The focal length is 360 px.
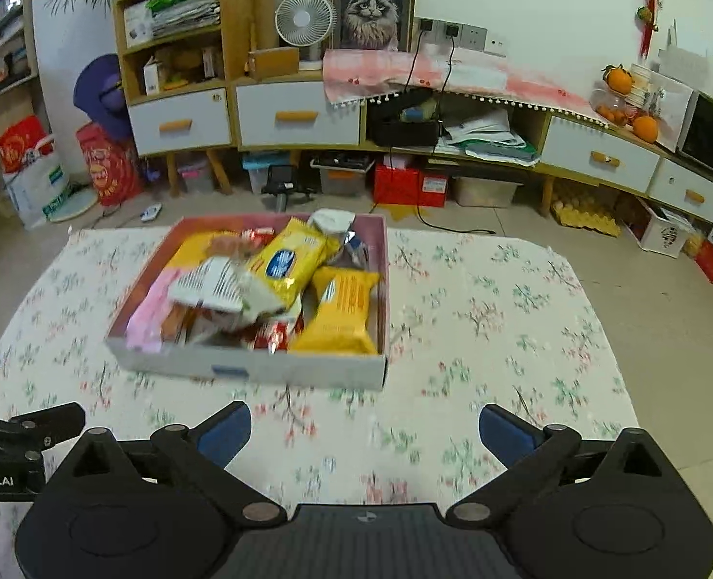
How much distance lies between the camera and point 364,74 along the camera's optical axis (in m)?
0.853

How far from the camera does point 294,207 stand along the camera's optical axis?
3.617ft

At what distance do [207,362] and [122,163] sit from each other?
1271mm

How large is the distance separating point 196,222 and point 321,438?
295 millimetres

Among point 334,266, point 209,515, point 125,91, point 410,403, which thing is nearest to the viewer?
point 209,515

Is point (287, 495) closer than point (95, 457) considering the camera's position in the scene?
No

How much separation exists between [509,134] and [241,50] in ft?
2.755

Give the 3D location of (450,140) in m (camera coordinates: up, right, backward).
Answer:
(0.440, 0.267, -0.963)

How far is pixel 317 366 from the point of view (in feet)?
0.849

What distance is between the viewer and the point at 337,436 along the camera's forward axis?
25.1cm

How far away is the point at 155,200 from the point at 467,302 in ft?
4.035

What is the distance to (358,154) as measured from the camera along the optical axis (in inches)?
41.59

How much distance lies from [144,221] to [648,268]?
5.759ft

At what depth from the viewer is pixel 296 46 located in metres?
0.897

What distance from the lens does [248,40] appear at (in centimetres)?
87.5

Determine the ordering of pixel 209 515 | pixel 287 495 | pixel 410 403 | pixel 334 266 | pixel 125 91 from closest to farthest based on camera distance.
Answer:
1. pixel 209 515
2. pixel 287 495
3. pixel 410 403
4. pixel 334 266
5. pixel 125 91

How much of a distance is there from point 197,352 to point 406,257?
252mm

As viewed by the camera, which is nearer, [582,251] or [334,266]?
[334,266]

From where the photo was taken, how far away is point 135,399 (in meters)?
0.269

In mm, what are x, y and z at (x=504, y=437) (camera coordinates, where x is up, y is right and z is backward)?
(-48, 49, -103)

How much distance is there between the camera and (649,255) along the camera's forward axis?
1.024m

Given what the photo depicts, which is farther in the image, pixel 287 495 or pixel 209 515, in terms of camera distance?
pixel 287 495

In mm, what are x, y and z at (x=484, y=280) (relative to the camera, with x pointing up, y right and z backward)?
(12, 143, -387)
